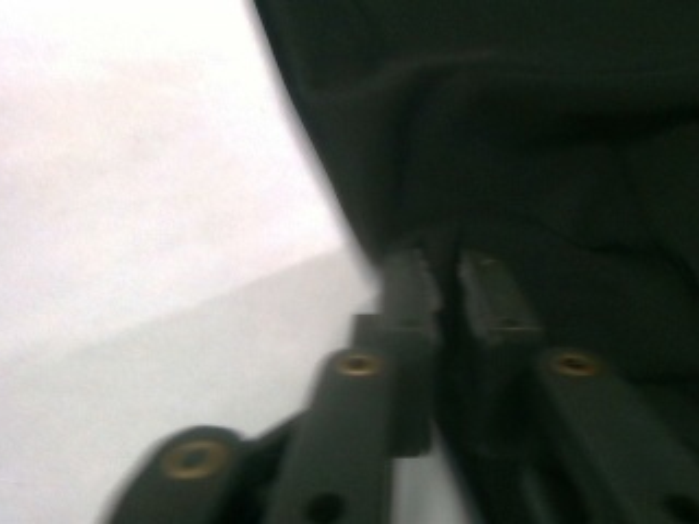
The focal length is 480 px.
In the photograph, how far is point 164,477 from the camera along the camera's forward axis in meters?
0.05

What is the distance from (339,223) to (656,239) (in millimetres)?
84

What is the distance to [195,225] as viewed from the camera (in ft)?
0.36

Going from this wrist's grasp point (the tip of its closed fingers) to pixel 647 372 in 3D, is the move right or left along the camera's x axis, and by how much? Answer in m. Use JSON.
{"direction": "right", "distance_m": 0.051}

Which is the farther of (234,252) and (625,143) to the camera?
(625,143)

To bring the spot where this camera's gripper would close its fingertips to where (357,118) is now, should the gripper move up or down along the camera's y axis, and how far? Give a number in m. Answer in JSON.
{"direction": "up", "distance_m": 0.040}

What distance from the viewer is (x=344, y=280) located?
0.369 ft

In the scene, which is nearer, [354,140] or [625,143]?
[354,140]

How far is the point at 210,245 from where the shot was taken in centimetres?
10.9

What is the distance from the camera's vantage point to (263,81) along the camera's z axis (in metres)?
0.13

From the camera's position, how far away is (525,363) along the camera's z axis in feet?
0.22

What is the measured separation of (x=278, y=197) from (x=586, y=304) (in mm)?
78

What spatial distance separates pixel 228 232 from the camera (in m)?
0.11

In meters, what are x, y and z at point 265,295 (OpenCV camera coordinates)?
(-0.018, 0.008, 0.108)

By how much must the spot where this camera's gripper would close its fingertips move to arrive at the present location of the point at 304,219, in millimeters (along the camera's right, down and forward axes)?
(-31, -18, 4)

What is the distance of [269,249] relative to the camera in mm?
112

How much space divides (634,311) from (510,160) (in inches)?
1.90

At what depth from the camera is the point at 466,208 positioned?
10.8cm

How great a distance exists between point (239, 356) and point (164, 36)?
85 millimetres

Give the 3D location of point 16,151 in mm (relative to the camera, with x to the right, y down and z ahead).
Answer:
(-71, -24, 107)

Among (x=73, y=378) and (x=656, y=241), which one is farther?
(x=656, y=241)

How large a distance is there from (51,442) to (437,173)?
93mm

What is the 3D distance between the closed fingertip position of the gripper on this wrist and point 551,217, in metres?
0.04

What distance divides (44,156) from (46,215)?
0.01 meters

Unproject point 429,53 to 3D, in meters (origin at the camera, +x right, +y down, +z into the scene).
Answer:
(0.021, -0.054, 0.122)
